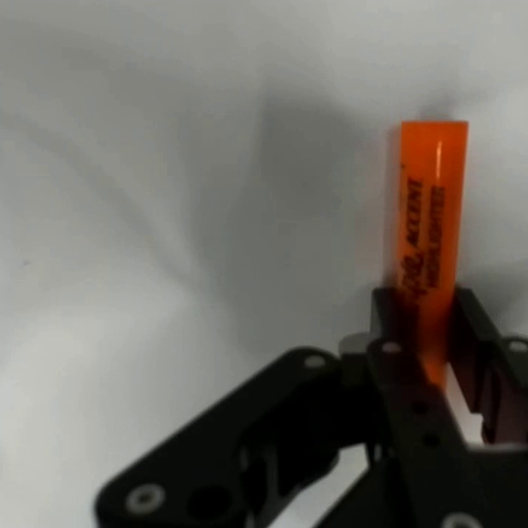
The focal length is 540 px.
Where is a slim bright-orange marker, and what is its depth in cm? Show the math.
Location: (432, 138)
Opposite edges: (398, 252), (457, 254)
Size in the image = √((457 - 398)² + (254 - 252)²) = 59 px
Real size ≈ 1.6 cm
Distance = focal length × real size / size in the image = 540 × 1.6 / 59 = 14.6 cm
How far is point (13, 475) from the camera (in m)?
0.188
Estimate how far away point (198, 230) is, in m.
0.166
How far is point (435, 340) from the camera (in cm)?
15.6
